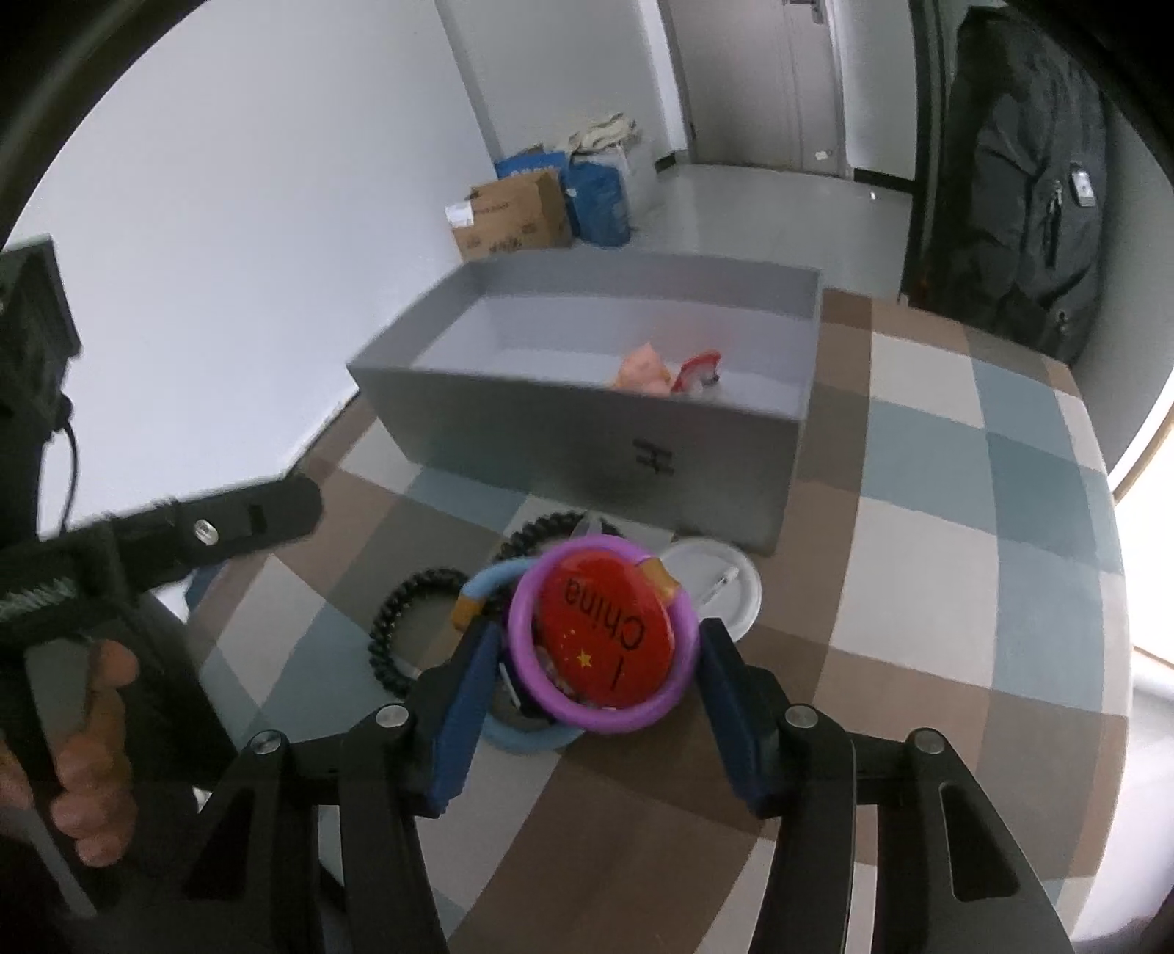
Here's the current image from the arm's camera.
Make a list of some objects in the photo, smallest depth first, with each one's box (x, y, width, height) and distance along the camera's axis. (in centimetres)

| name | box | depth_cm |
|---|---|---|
| red round badge | [535, 550, 139, 158] | 11.1 |
| gray box | [349, 247, 473, 306] | 13.3 |
| blue ring | [461, 558, 122, 196] | 13.6 |
| red plastic toy | [671, 350, 50, 43] | 18.4 |
| orange toy | [614, 343, 59, 52] | 19.0 |
| cardboard box | [446, 170, 126, 91] | 89.6 |
| blue bag | [566, 162, 65, 85] | 107.0 |

